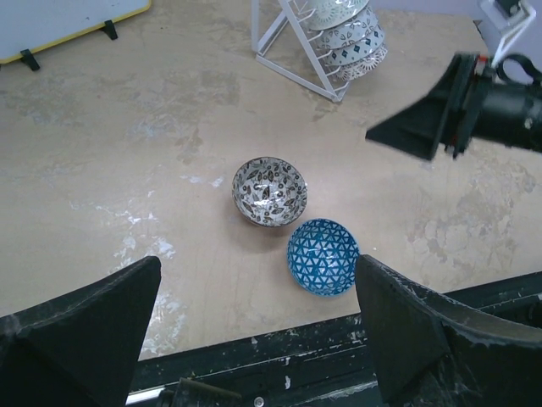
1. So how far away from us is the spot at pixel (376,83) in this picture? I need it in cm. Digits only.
73.1
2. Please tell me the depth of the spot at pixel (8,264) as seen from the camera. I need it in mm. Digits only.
437
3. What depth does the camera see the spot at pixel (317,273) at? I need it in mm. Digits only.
524
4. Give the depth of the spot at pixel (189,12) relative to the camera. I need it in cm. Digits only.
67.9
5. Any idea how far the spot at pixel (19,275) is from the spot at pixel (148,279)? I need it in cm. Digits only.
42.3
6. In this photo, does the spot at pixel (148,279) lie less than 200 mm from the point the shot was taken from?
Yes
